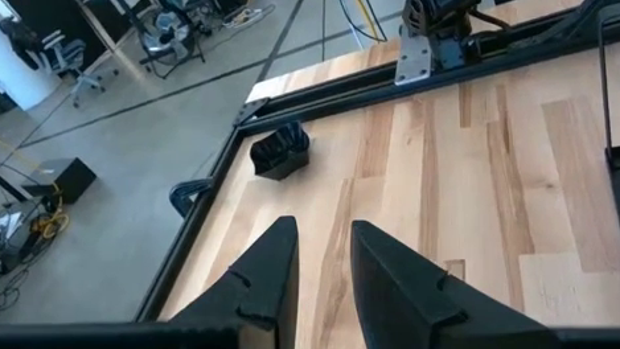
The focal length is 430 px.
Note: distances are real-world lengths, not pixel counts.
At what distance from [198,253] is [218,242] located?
1.28 inches

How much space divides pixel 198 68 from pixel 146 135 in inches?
34.37

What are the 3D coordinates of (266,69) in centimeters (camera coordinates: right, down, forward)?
(-31.6, -75.4, 303.5)

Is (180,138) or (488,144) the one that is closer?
(488,144)

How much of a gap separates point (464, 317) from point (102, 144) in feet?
12.622

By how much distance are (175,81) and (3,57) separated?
2.053m

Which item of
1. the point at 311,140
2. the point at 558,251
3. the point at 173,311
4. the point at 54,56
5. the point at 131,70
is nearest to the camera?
the point at 558,251

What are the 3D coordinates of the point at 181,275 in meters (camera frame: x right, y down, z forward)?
(-0.169, 0.133, 0.558)

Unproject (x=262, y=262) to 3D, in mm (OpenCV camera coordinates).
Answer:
(-9, 16, 80)

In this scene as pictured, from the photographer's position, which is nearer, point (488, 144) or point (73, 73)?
point (488, 144)

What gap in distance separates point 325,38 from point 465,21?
2.508m

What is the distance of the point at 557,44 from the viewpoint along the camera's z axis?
20.58 inches

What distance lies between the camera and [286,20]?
140.66 inches

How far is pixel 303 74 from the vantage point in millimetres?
804

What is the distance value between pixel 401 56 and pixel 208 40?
3.875 meters

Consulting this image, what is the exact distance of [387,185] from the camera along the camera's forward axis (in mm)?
505

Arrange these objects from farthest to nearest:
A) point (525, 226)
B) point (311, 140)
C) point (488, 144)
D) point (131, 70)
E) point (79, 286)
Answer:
1. point (131, 70)
2. point (79, 286)
3. point (311, 140)
4. point (488, 144)
5. point (525, 226)

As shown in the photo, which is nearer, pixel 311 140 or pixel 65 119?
pixel 311 140

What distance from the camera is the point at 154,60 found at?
413.9 cm

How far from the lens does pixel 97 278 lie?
2.165 meters

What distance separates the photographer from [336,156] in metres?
0.587

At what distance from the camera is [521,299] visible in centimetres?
35.1

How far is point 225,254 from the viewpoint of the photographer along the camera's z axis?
0.549 m
